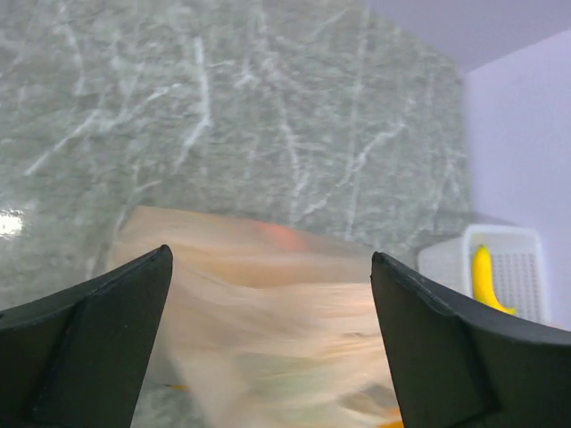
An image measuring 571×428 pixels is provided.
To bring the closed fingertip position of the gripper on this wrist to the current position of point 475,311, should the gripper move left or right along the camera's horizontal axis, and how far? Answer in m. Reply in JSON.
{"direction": "right", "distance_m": 0.052}

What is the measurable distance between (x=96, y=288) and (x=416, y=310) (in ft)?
0.297

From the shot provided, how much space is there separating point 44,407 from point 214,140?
338 mm

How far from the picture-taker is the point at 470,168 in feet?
2.573

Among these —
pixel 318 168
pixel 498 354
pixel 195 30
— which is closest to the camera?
pixel 498 354

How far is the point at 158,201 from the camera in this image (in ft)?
1.123

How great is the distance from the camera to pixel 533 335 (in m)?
0.065

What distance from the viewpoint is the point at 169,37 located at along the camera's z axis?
36.6 centimetres

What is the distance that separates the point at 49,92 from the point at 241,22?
0.239 metres

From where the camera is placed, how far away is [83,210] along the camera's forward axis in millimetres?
301

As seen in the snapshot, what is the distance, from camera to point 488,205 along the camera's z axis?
0.802m

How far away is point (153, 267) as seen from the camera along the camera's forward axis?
0.129 m

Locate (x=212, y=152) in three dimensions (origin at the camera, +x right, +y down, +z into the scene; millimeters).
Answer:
(-79, -70, 385)

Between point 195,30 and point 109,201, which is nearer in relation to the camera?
point 109,201

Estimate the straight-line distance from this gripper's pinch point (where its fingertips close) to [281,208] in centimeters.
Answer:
28.8

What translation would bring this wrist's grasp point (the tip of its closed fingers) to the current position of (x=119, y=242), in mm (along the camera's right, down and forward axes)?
(-143, 6, 167)

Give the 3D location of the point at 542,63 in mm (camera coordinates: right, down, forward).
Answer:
(542, -320, 723)

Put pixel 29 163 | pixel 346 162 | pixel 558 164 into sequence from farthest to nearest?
pixel 558 164 → pixel 346 162 → pixel 29 163

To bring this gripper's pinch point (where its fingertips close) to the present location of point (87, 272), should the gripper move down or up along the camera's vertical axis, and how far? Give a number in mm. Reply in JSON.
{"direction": "down", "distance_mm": 31}

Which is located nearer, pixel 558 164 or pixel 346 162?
pixel 346 162

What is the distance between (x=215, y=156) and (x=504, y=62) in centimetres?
74.9

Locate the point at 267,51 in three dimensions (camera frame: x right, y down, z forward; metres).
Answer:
(-0.022, -0.213, 0.448)

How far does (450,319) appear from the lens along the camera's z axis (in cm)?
8.0

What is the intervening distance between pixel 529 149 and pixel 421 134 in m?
0.273

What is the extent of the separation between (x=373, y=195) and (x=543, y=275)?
44.8cm

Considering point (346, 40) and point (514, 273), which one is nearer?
point (346, 40)

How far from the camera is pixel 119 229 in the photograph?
1.040 ft
